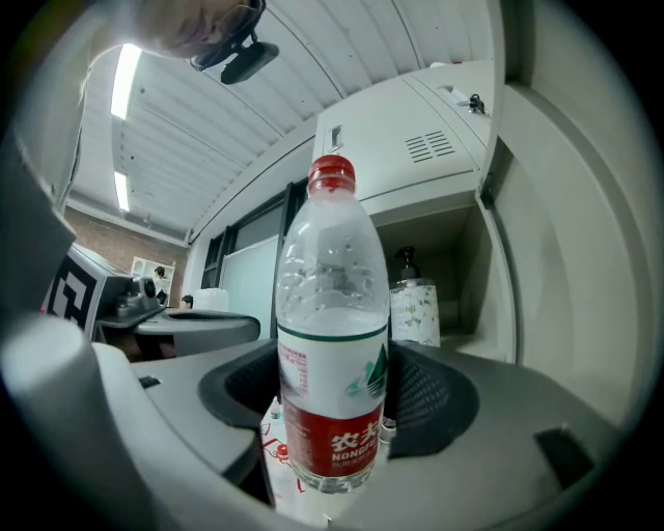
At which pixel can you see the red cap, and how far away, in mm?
(332, 175), 86 mm

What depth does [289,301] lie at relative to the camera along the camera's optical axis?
0.065 meters

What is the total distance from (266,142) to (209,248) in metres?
2.605

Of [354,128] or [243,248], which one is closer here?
[354,128]

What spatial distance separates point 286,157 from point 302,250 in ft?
5.621

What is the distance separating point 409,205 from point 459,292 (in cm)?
40.4

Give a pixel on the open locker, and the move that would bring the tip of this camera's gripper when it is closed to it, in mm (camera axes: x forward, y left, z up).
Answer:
(457, 177), offset (52, -169, 165)

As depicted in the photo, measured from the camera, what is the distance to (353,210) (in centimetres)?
7.5

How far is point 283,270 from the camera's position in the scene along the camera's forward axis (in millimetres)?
72

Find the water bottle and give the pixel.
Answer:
(332,343)

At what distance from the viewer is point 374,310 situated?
0.211 feet

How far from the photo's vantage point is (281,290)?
0.070 metres

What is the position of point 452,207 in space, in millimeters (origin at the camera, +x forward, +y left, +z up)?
(174, -160, 75)

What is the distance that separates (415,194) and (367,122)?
9.23 inches

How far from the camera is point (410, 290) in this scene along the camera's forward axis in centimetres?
20.1

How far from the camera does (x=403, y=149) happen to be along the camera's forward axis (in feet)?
0.691

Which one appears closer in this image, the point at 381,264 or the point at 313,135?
the point at 381,264

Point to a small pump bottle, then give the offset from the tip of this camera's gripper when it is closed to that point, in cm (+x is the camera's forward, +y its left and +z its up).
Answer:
[415,306], offset (8.5, -11.7, -0.5)

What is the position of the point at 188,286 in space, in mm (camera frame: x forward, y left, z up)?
(2459, 2897, -467)

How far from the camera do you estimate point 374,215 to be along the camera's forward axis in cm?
21.7

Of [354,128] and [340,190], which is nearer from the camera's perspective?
[340,190]
